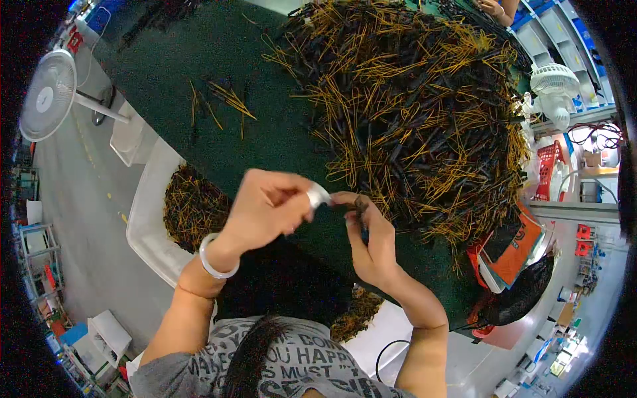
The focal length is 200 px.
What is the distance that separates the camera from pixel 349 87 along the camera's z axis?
0.32 meters

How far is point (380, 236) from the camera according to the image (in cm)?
22.9

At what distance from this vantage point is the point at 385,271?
23.9 centimetres

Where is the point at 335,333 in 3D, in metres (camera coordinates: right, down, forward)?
(0.072, 0.896, 1.073)

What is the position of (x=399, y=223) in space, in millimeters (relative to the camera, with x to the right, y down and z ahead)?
(140, 57, 356)

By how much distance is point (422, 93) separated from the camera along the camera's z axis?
244 mm

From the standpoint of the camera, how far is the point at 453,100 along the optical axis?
0.23m

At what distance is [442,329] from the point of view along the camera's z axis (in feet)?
0.86

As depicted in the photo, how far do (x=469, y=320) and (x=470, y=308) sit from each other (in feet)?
0.14

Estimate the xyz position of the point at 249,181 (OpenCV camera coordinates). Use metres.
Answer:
(-0.076, -0.012, 0.199)

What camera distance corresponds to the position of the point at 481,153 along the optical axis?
9.43 inches

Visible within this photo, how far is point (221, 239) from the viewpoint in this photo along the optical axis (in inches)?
8.27

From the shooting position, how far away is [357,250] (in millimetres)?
240
